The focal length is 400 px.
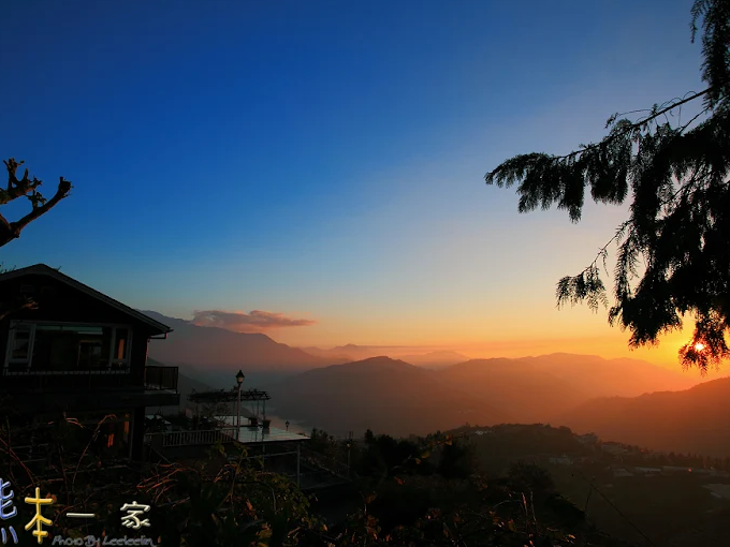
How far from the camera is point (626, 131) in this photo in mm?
3467

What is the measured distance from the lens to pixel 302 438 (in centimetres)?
1822

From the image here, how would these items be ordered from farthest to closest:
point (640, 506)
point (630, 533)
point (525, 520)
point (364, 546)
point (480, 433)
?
point (480, 433), point (640, 506), point (630, 533), point (364, 546), point (525, 520)

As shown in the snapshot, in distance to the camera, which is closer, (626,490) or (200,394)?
(200,394)

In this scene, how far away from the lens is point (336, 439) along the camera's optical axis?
29.0 metres

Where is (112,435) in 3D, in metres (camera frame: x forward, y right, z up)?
(14.70, -8.82, -5.73)

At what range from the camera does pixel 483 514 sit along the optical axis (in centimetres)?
329

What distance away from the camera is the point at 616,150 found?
3.54 metres

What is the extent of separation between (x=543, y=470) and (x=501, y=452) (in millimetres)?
31094

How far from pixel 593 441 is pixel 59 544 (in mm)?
65818

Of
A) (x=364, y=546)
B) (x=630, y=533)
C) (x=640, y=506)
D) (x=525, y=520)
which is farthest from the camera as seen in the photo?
(x=640, y=506)

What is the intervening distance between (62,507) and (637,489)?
4186 centimetres

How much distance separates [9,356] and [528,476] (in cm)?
2304

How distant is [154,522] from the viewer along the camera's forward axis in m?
1.57

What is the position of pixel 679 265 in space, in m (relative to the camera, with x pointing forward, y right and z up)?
(2.92, 2.38, 0.06)

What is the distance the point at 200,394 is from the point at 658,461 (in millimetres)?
48275

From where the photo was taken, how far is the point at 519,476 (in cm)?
2060

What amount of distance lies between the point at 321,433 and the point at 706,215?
27538 mm

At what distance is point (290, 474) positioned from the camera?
1779cm

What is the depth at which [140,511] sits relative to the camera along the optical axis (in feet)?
7.60

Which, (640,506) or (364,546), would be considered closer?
(364,546)

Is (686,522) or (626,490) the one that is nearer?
(686,522)

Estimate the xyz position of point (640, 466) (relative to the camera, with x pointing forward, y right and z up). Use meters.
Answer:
(39.95, 28.54, -19.96)
